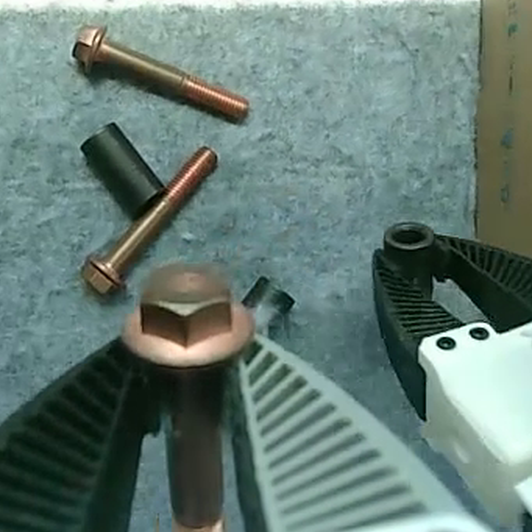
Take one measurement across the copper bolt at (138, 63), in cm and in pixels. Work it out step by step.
Actual span ≈ 7.4 cm
Endpoints: (75, 42), (246, 100)
Apparent span = sqrt((246 - 75)^2 + (100 - 42)^2) = 181 px
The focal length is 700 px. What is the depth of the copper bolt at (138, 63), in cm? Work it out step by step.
Depth = focal length * actual span / apparent span = 700 * 7.4 / 181 = 28.6 cm
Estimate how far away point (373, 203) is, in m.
0.305
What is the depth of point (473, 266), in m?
0.255
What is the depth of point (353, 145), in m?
0.305
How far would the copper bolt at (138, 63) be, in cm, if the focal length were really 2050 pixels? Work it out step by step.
Depth = focal length * actual span / apparent span = 2050 * 7.4 / 181 = 83.8 cm
